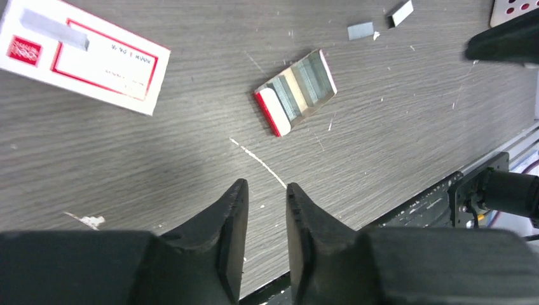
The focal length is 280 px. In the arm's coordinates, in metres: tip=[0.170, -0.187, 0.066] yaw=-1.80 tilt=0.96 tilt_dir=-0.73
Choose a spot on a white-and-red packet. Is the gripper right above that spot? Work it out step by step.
White-and-red packet: at (66, 49)
Spot straight below the gripper: (222, 174)
Offset right in the picture ≈ -0.086 m
Offset up in the picture ≈ 0.069 m
Picture right, in the arm's axes = (cos(yaw), sin(yaw)) = (cos(-1.80), sin(-1.80)) = (-0.227, -0.974)
Picture up, in the arm's axes = (-sin(yaw), cos(yaw)) = (0.974, -0.227)
Move = offset right × picture right + offset up × picture up = -0.086 × (-0.227, -0.974) + 0.069 × (0.974, -0.227) = (0.087, 0.068) m
New position = tip + move = (0.170, -0.187) + (0.087, 0.068) = (0.257, -0.119) m
Distance to move = √(0.087² + 0.068²) = 0.110 m
Lined up (within 0.02 m)? 0.110 ≥ 0.02, so no
